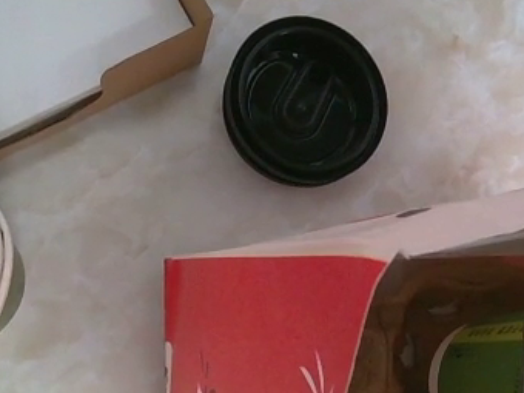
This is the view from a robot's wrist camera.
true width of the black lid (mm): 90
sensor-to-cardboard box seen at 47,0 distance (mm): 296
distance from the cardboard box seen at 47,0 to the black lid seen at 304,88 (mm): 137
